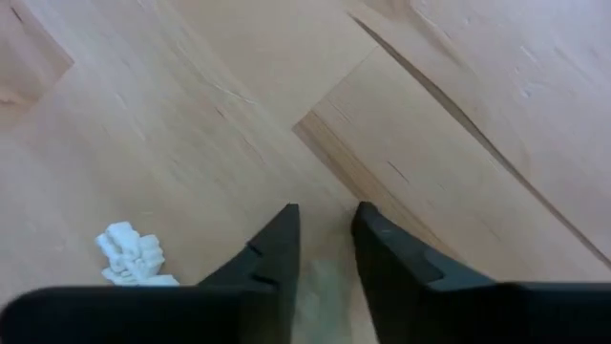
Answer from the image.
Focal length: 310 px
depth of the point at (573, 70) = 103 mm
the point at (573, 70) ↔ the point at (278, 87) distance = 100 mm
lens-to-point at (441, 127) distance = 106 mm
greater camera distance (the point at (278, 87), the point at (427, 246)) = the point at (278, 87)
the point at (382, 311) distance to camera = 82 mm
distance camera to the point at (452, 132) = 106 mm
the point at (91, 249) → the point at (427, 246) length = 120 mm
